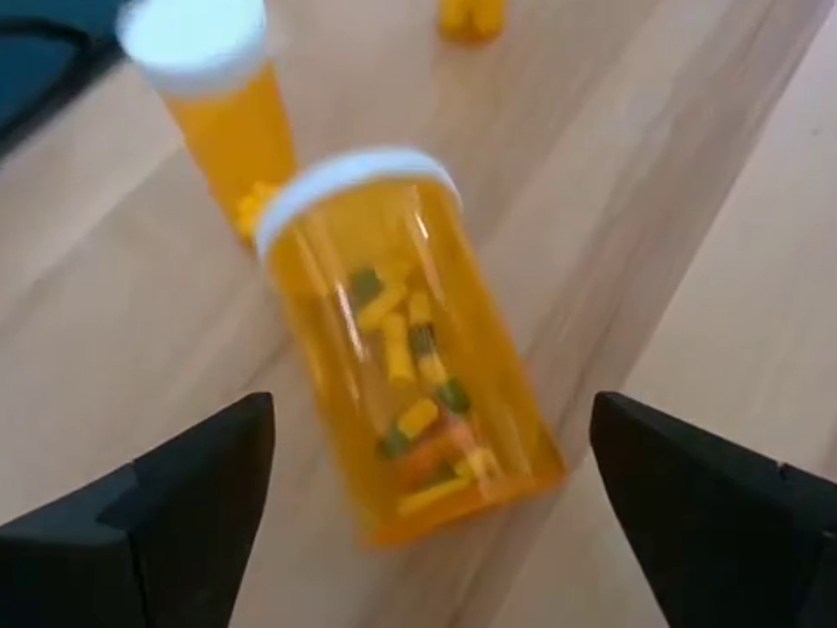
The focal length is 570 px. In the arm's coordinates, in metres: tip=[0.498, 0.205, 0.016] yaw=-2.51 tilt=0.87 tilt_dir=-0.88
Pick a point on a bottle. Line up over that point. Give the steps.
Bottle: at (438, 435)
Where the gripper would land: (431, 412)
Error right in the image ≈ 0.001 m
Error up in the image ≈ -0.003 m
Image right, in the arm's axes = (cos(yaw), sin(yaw)) = (cos(-2.51), sin(-2.51)) = (-0.807, -0.590)
Image up, in the arm's axes = (-sin(yaw), cos(yaw)) = (0.590, -0.807)
Move = error right × image right + error up × image up = 0.001 × (-0.807, -0.590) + (-0.003) × (0.590, -0.807) = (-0.003, 0.002) m
Goal = tip + move = (0.498, 0.205) + (-0.003, 0.002) = (0.495, 0.207) m
Length of the move = √((-0.003)² + 0.002²) = 0.004 m
Lined up before moving (within 0.02 m)? 0.004 < 0.02, so yes
